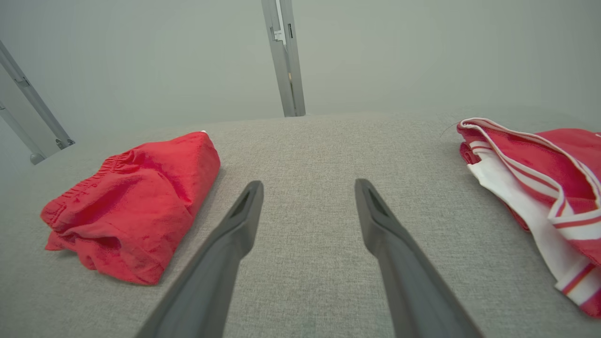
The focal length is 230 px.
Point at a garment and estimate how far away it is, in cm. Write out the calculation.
Location: (136, 202)
Edges: (90, 269), (155, 142)
Apparent size = sqrt((155 - 90)**2 + (269 - 142)**2) = 143 px
Actual size ~ 14.1 cm
Distance = focal length * actual size / apparent size = 230 * 14.1 / 143 = 22.7 cm
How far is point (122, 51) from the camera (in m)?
0.72
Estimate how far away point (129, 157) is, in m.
0.27
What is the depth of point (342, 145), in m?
0.32
